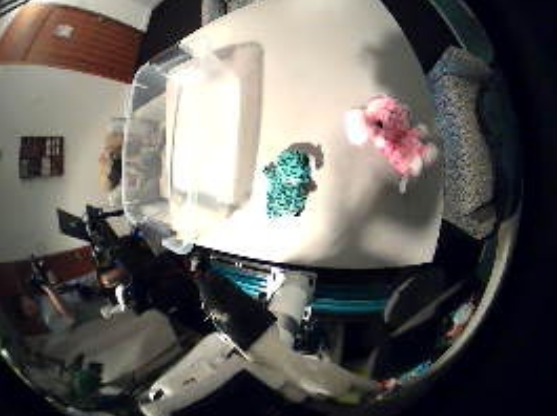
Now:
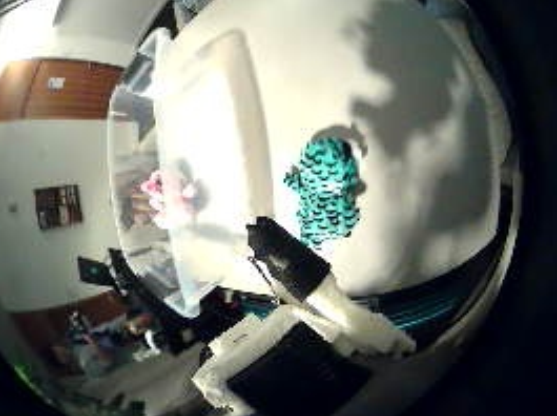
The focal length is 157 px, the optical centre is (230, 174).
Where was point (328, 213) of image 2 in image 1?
[286, 196]
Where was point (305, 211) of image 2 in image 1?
[272, 192]
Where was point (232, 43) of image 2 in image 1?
[252, 55]
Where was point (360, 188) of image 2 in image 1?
[311, 186]
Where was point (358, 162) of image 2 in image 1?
[311, 170]
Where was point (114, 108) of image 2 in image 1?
[138, 81]
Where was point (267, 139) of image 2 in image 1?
[259, 139]
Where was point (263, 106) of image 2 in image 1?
[262, 114]
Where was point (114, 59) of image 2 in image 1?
[126, 18]
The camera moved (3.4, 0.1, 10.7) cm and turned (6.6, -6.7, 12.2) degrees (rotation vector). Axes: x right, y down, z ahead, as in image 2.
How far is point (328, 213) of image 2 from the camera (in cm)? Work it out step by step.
In image 1: (286, 196)
Lens distortion: too large to triangulate
Depth ≈ 16.6 cm
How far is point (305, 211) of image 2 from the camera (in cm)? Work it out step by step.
In image 1: (272, 192)
Lens distortion: too large to triangulate
Depth ≈ 18.8 cm
